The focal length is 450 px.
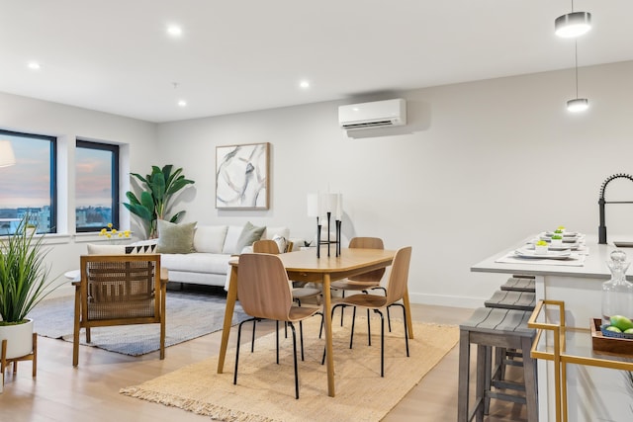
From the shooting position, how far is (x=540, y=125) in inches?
186

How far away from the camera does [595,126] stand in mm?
4477

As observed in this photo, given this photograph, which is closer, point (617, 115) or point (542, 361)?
point (542, 361)

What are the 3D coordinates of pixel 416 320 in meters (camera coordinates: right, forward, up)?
(0.98, 4.44, -1.08)

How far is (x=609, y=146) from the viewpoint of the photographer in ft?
14.5

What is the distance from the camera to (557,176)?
15.3 feet

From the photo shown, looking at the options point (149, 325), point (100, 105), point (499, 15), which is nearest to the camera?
point (499, 15)

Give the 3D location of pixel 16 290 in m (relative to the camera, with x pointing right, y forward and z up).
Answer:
(-1.87, 2.82, -0.49)

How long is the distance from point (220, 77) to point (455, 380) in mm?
3706

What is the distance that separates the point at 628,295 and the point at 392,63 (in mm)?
3427

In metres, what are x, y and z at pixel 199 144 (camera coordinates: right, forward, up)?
(-1.79, 6.90, 1.01)

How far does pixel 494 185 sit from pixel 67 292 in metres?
5.46

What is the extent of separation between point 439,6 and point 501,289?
6.44ft

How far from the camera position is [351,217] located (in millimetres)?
5660

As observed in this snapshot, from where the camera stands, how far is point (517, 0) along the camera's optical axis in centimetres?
305

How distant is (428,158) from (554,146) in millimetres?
1288

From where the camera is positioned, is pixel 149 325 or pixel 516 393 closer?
pixel 516 393

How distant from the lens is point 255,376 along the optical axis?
115 inches

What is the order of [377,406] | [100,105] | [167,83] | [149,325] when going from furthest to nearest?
[100,105], [167,83], [149,325], [377,406]

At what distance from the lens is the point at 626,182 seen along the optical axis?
438 centimetres

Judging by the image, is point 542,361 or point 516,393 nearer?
point 542,361

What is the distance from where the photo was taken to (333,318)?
453cm

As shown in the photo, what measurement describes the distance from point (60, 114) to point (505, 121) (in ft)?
18.0
